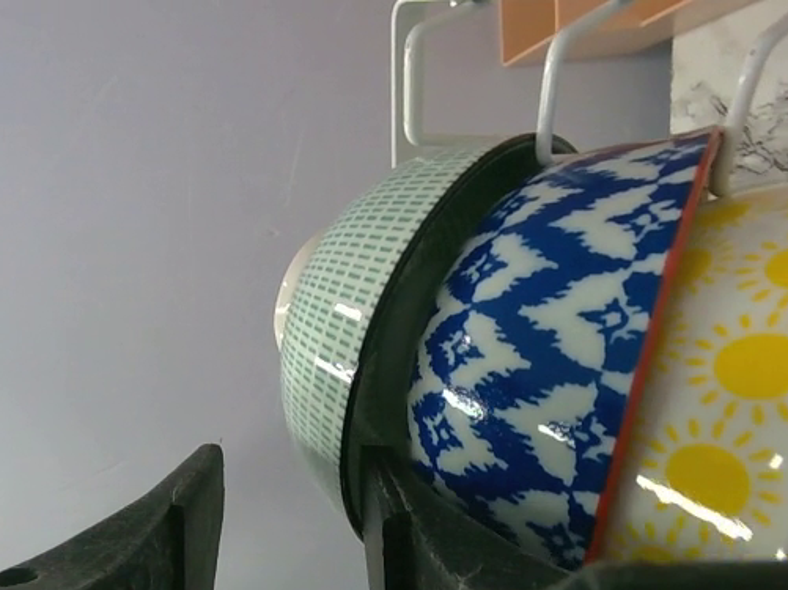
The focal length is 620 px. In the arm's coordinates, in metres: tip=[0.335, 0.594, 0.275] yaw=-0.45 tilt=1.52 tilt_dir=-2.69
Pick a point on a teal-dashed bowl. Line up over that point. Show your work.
Teal-dashed bowl: at (334, 331)
Spot straight below the gripper: (308, 455)
Offset right in the picture: about -0.031 m (measured parallel to the ground, though from here the point appears right of the landing spot)
Offset up in the picture: about 0.013 m
Picture right, in the arm's axes = (cos(yaw), sin(yaw)) = (cos(-0.45), sin(-0.45)) = (0.900, -0.435)
Picture up, in the arm's axes = (-sin(yaw), cos(yaw)) = (0.435, 0.900)
Move = offset right * picture right + offset up * picture up = -0.031 * (0.900, -0.435) + 0.013 * (0.435, 0.900) = (-0.022, 0.025) m
Target = tip + move = (0.335, 0.594) + (-0.022, 0.025) = (0.313, 0.619) m
Length of the move = sqrt((-0.022)^2 + 0.025^2) = 0.033 m
Lined up before the move (within 0.02 m)? 0.033 >= 0.02, so no
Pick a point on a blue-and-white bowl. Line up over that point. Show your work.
Blue-and-white bowl: at (538, 331)
Spot straight below the gripper: (308, 455)
Offset right in the picture: about -0.032 m (measured parallel to the ground, though from here the point appears right of the landing spot)
Offset up in the picture: about 0.043 m
Picture right, in the arm's axes = (cos(yaw), sin(yaw)) = (cos(-0.45), sin(-0.45)) = (0.900, -0.435)
Picture up, in the arm's axes = (-sin(yaw), cos(yaw)) = (0.435, 0.900)
Move = offset right * picture right + offset up * picture up = -0.032 * (0.900, -0.435) + 0.043 * (0.435, 0.900) = (-0.010, 0.053) m
Target = tip + move = (0.335, 0.594) + (-0.010, 0.053) = (0.325, 0.647) m
Length of the move = sqrt((-0.010)^2 + 0.053^2) = 0.054 m
Lined up before the move (within 0.02 m)? 0.054 >= 0.02, so no
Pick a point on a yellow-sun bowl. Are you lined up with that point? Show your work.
Yellow-sun bowl: at (743, 378)
Spot straight below the gripper: (308, 455)
Offset right in the picture: about -0.027 m (measured parallel to the ground, though from here the point appears right of the landing spot)
Offset up in the picture: about 0.066 m
Picture right, in the arm's axes = (cos(yaw), sin(yaw)) = (cos(-0.45), sin(-0.45)) = (0.900, -0.435)
Picture up, in the arm's axes = (-sin(yaw), cos(yaw)) = (0.435, 0.900)
Move = offset right * picture right + offset up * picture up = -0.027 * (0.900, -0.435) + 0.066 * (0.435, 0.900) = (0.004, 0.071) m
Target = tip + move = (0.335, 0.594) + (0.004, 0.071) = (0.339, 0.665) m
Length of the move = sqrt(0.004^2 + 0.071^2) = 0.071 m
Lined up (within 0.02 m)? 0.071 >= 0.02, so no
